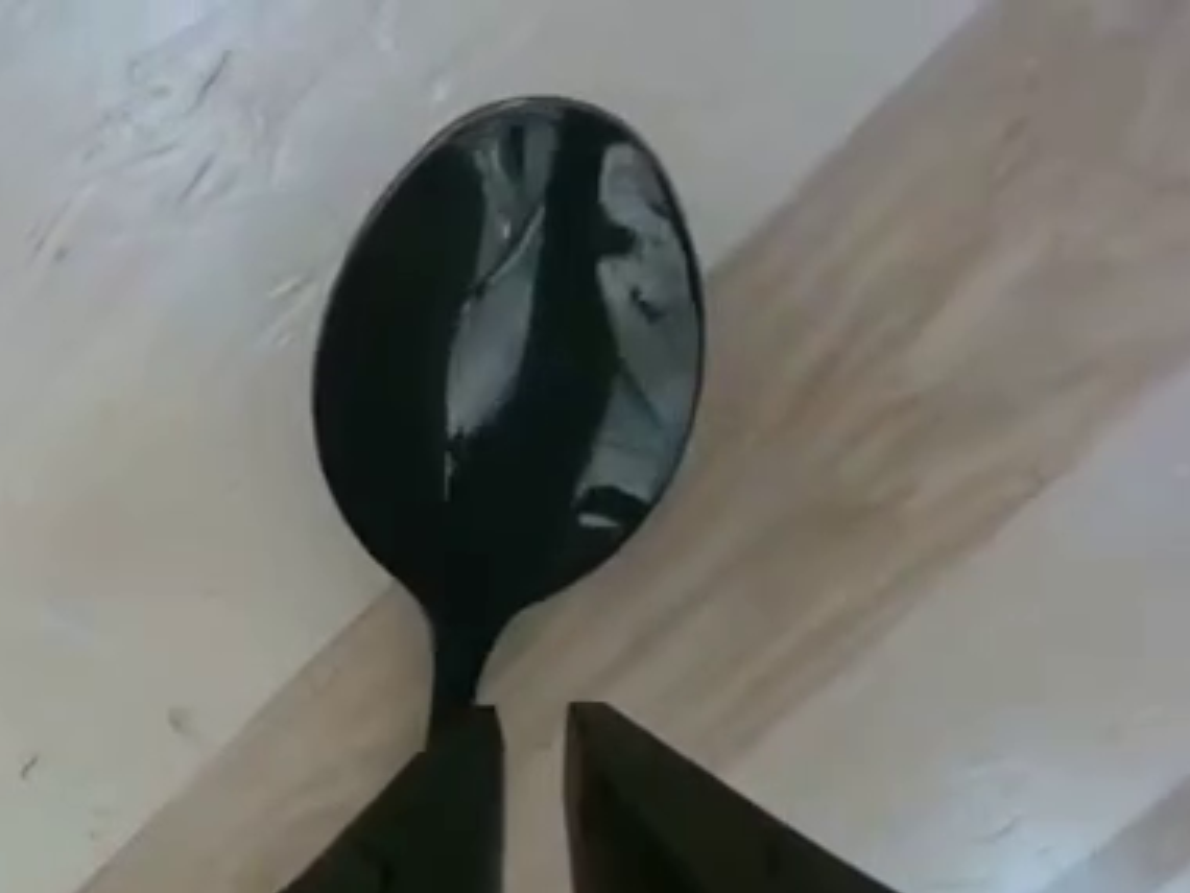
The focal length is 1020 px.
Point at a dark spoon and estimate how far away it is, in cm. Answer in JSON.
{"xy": [512, 333], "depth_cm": 9.9}
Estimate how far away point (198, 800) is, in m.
0.128
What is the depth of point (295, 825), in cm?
12.9
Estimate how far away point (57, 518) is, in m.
0.118
